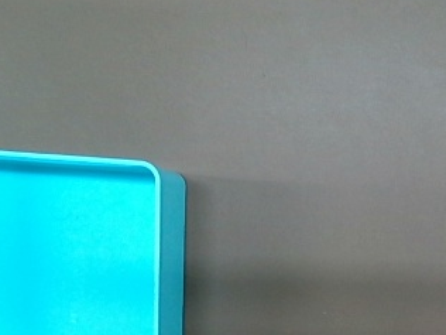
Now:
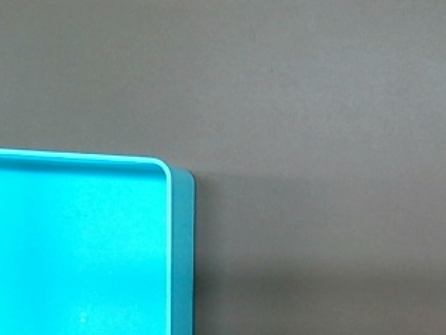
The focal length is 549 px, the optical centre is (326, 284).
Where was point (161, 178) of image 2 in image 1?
[150, 181]
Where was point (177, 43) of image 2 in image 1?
[169, 46]
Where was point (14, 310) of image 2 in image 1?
[5, 310]
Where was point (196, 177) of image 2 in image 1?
[188, 180]
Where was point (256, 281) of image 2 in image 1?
[246, 285]
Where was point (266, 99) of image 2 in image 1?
[257, 103]
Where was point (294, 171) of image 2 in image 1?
[285, 175]
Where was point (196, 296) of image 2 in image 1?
[187, 298]
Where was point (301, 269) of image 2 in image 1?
[291, 272]
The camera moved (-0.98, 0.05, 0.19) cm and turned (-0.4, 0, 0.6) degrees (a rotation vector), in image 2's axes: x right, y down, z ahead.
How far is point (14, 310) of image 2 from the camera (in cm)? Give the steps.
Match in image 1: (5, 310)
Lens distortion: small
Corrected for the turn = (5, 310) rotated by (0.4, 0, -0.6) degrees = (5, 310)
Parallax in x = 5 − 14 = -9 px, too small to triangulate
Estimated depth ≈ 55.2 cm
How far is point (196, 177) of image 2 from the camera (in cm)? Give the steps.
Match in image 1: (188, 180)
Lens distortion: small
Corrected for the turn = (188, 180) rotated by (0.4, 0, -0.6) degrees = (187, 177)
Parallax in x = 187 − 196 = -9 px, too small to triangulate
Estimated depth ≈ 52.1 cm
